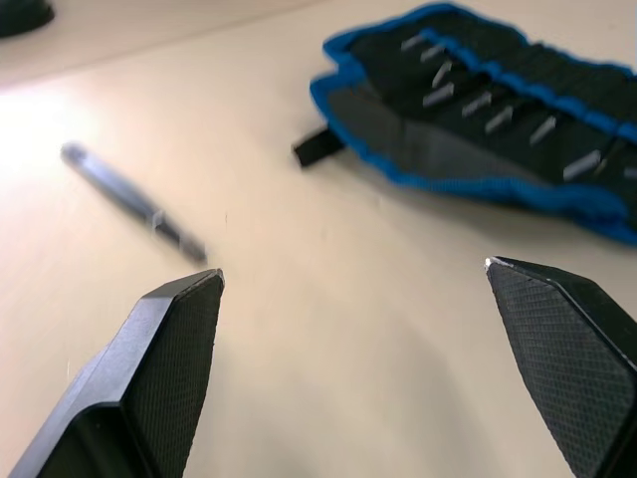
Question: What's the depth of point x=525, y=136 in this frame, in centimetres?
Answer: About 20.5cm.

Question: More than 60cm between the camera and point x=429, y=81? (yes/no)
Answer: No.

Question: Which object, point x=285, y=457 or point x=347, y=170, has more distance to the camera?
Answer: Point x=347, y=170.

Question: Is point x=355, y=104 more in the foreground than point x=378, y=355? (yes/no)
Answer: No.

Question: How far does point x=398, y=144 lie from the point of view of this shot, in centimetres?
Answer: About 21.0cm.

